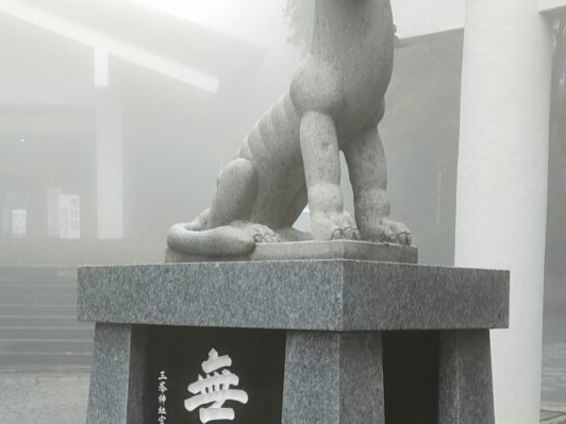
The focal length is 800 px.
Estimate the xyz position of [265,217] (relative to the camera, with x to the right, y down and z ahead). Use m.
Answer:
(-0.06, 0.02, 3.02)

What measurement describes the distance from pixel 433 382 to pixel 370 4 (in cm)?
129

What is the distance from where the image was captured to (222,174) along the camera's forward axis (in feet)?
9.78

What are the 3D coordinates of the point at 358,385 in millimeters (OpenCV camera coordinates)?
(216, 497, 2303)

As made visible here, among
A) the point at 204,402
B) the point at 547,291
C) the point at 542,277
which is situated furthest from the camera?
the point at 547,291

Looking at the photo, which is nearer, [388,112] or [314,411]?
[314,411]

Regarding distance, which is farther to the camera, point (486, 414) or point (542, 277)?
point (542, 277)

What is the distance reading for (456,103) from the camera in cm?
1324

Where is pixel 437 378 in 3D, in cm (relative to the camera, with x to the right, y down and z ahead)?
(53, 57, 273)

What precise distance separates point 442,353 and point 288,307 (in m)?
0.68

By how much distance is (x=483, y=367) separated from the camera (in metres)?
2.83

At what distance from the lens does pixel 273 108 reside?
297cm

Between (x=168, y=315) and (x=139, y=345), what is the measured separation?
264mm

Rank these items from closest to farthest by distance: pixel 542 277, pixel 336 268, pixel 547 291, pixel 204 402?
pixel 336 268 → pixel 204 402 → pixel 542 277 → pixel 547 291

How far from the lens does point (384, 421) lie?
244cm

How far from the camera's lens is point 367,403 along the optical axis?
2333 millimetres

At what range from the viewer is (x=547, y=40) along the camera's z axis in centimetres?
432

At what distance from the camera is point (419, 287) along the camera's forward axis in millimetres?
2451

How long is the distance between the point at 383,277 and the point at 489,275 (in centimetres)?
64

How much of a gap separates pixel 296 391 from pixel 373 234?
685mm

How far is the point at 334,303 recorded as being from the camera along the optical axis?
221 centimetres

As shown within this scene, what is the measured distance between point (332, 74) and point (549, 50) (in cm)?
210

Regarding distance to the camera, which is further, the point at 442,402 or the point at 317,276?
the point at 442,402
